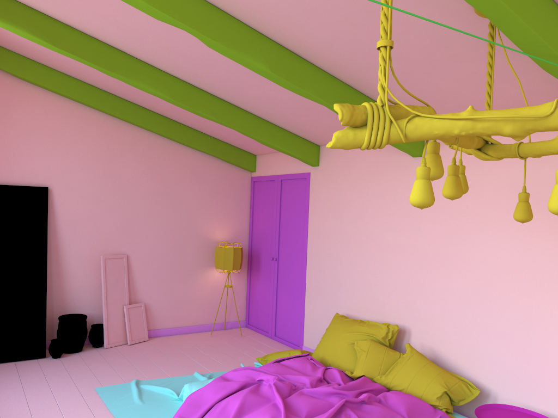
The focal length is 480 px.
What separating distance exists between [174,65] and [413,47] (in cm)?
267

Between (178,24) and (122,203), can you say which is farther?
(122,203)

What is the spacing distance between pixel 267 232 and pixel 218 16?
173 inches

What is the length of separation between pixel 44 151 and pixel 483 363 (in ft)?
19.3

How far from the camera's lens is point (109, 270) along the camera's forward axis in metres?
6.87

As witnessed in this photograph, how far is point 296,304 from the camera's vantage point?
279 inches

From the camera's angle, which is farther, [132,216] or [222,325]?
[222,325]

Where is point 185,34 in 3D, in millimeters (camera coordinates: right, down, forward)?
(-853, -1650, 4410)

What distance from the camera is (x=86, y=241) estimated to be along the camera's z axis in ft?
22.4

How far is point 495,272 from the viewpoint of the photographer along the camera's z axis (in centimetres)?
444

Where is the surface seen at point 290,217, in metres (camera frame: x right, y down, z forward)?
(0.17, 0.05, 7.28)

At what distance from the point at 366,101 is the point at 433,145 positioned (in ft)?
8.65

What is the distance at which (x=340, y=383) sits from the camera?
4.62 m

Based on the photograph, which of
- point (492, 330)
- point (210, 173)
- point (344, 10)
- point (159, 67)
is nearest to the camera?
point (344, 10)

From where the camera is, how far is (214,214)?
25.9 feet

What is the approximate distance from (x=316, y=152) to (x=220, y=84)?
1.82 m

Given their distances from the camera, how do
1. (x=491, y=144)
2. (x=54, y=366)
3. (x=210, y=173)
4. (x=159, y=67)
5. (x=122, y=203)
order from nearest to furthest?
(x=491, y=144), (x=159, y=67), (x=54, y=366), (x=122, y=203), (x=210, y=173)

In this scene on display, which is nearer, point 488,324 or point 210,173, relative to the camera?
point 488,324

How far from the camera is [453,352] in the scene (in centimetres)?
479

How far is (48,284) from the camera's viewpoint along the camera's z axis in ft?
21.6

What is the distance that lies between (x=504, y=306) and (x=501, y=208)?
0.89 m

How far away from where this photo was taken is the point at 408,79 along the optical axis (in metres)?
4.16

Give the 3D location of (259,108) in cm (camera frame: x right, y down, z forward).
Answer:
(-23, -128, 584)
